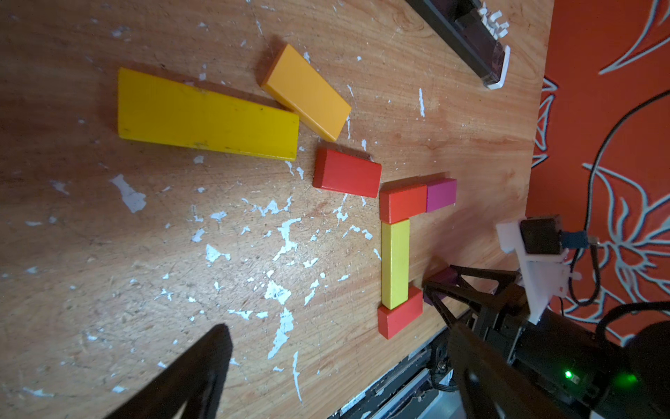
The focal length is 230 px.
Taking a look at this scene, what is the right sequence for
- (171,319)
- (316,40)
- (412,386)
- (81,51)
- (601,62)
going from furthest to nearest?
1. (601,62)
2. (412,386)
3. (316,40)
4. (171,319)
5. (81,51)

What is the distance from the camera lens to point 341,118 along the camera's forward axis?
0.176 metres

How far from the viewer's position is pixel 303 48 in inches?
6.55

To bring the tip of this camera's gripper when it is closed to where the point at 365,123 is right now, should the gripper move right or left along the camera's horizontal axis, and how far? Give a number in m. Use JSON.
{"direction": "right", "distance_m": 0.023}

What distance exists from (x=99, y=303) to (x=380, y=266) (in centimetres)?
21.2

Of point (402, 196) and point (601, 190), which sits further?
point (601, 190)

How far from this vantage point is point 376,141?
0.721 feet

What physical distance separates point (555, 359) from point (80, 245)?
356mm

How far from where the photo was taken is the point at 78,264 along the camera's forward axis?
11.6cm

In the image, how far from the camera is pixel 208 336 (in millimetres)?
85

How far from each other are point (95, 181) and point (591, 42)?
2.428 ft

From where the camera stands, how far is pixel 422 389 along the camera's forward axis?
1.115ft

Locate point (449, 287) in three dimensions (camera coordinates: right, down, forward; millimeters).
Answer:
(131, 94, 277)

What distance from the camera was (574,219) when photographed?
1.642 ft

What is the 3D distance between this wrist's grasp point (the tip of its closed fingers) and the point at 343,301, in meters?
0.136

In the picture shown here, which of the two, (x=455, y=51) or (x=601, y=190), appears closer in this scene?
(x=455, y=51)

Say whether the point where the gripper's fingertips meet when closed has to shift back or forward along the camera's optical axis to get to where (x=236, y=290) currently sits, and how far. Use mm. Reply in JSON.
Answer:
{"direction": "forward", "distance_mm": 69}

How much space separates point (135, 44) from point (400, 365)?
0.379 metres

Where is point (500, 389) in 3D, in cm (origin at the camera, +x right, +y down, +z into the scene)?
(4.4, 4.8, 6.4)

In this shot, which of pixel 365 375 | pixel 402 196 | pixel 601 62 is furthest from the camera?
pixel 601 62

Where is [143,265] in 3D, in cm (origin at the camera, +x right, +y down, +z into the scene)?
(-11.0, 3.3, 13.2)

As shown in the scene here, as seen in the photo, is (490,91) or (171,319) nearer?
(171,319)

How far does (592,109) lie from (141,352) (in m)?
0.736

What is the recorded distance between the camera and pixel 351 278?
228mm

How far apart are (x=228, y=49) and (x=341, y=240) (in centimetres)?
15.4

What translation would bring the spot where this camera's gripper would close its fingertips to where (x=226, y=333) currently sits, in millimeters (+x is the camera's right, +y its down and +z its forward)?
(-46, 0, 1)

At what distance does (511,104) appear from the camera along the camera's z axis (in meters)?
0.381
